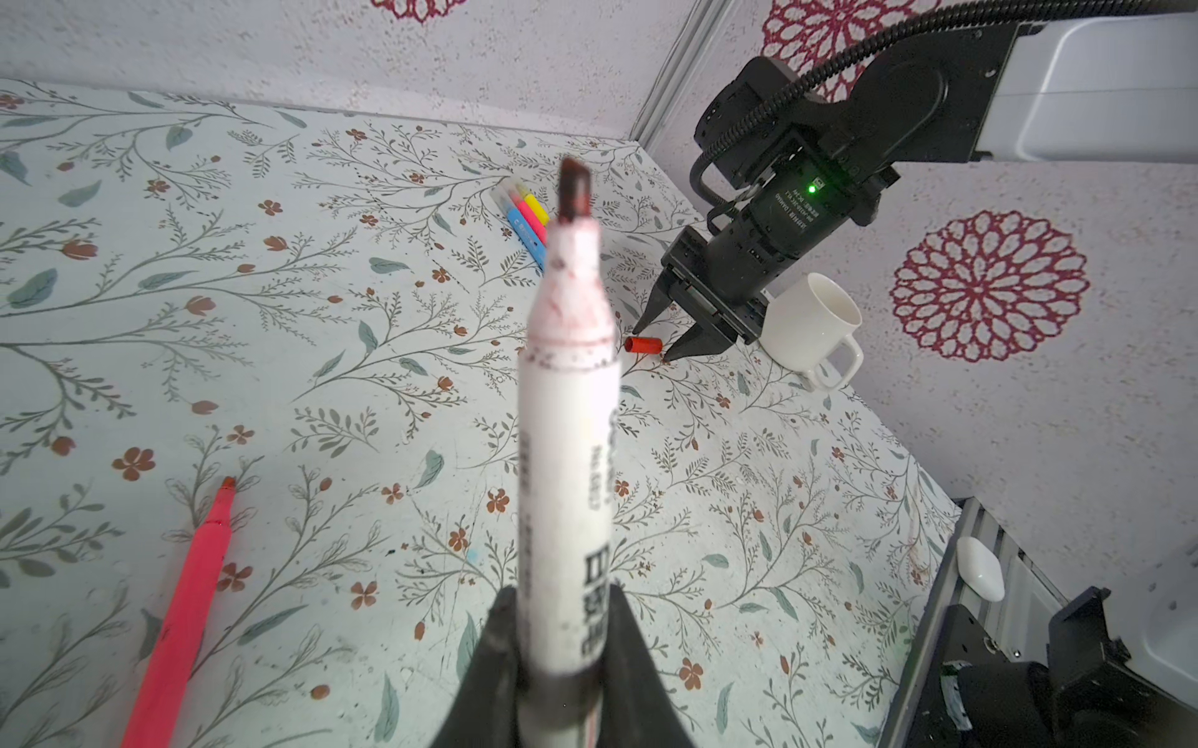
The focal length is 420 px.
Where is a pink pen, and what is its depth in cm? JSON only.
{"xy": [188, 602], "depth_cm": 19.5}
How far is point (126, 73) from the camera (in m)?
0.372
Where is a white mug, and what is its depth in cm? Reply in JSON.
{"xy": [816, 325], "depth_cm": 49.0}
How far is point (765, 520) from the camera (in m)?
0.385
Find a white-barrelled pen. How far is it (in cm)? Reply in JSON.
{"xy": [569, 454], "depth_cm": 6.2}
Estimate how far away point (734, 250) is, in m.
0.326
